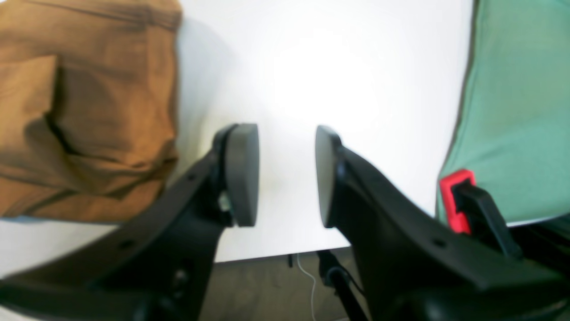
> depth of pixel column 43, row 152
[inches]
4.7 inches.
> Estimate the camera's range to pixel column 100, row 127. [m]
0.143 meters.
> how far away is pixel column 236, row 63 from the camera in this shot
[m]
0.172 meters.
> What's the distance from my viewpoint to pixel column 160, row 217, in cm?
6.6 centimeters.
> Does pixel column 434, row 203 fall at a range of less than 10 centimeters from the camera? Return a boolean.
False
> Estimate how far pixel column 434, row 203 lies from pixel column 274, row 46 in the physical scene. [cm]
19.6 centimeters.
